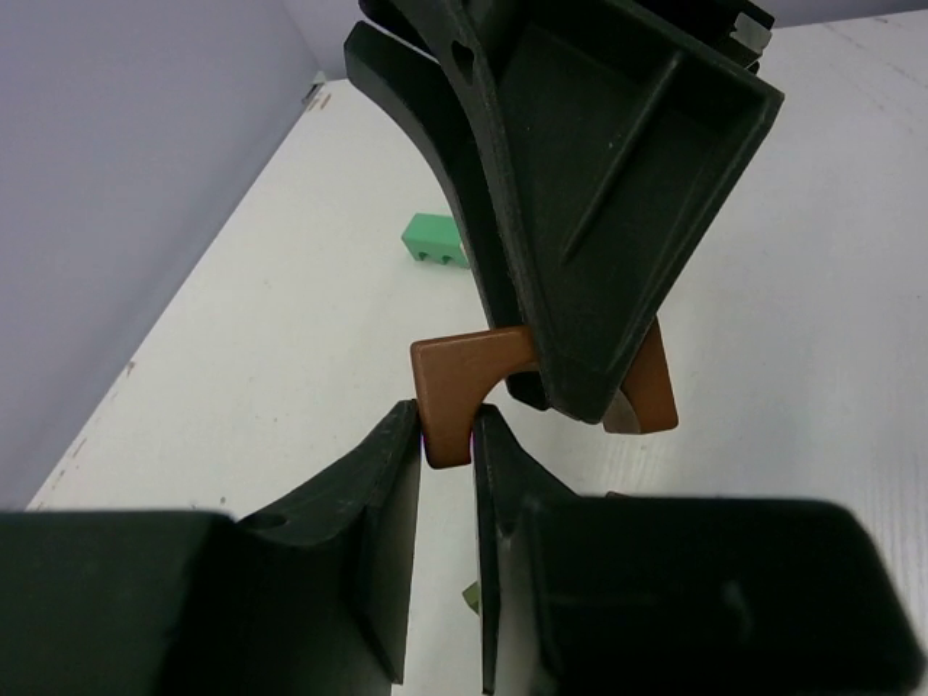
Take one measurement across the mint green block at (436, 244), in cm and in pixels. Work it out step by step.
True size ≈ 3.9 cm
Edge pixels: (434, 262), (440, 216)
Apparent size = √((440 - 434)² + (262 - 216)²) = 46 px
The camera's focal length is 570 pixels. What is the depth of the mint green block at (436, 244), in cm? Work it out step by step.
Distance = focal length × true size / apparent size = 570 × 3.9 / 46 = 48.3 cm
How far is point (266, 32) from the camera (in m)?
0.711
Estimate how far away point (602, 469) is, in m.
0.349
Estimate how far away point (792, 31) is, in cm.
50.7
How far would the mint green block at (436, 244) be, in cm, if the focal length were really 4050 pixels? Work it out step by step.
Distance = focal length × true size / apparent size = 4050 × 3.9 / 46 = 343.4 cm
